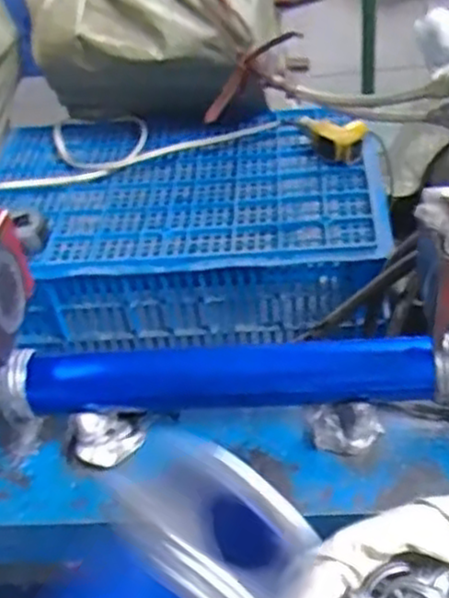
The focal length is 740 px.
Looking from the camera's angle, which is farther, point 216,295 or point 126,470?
point 216,295

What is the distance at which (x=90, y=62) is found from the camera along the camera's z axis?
44.74 inches

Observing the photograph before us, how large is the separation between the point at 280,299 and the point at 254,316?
0.049 metres

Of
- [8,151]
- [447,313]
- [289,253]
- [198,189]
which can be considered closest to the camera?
[447,313]

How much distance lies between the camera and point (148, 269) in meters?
1.021

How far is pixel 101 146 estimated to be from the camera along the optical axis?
1252 mm

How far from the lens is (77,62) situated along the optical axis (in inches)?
45.07

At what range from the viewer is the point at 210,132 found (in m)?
1.255

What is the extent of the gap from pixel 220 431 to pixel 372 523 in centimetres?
17.1

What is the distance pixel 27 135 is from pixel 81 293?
0.408 metres

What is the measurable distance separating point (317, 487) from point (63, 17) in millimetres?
819

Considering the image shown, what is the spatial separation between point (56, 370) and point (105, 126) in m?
0.741

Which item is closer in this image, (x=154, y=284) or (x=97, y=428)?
(x=97, y=428)

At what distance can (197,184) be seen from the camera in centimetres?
115.4

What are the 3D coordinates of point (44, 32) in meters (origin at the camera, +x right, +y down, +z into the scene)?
(-0.251, -0.374, 1.116)

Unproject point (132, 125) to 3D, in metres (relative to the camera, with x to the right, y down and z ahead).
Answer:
(-0.151, -0.286, 1.282)

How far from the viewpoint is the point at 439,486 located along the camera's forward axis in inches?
21.88

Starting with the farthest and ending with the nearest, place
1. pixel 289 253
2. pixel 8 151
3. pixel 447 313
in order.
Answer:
pixel 8 151 → pixel 289 253 → pixel 447 313

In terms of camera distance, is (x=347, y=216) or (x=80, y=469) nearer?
(x=80, y=469)

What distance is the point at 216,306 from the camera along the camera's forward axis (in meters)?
1.065

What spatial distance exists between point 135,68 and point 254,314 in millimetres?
414

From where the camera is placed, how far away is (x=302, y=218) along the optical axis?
106.4 cm

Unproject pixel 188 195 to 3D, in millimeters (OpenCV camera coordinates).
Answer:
(-52, -153, 1136)
